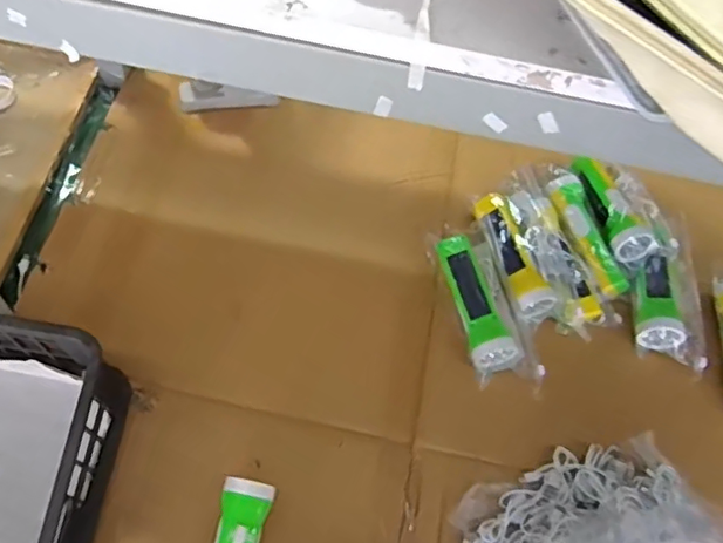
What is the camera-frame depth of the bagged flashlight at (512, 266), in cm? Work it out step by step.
Edge pixels: (481, 198), (544, 321)
Actual span across the line of sight ≈ 17.8 cm
Span in pixels = √((544 - 481)² + (321 - 198)²) = 138 px
Focal length ≈ 660 px
Depth = focal length · actual span / span in pixels = 660 · 17.8 / 138 = 85.1 cm
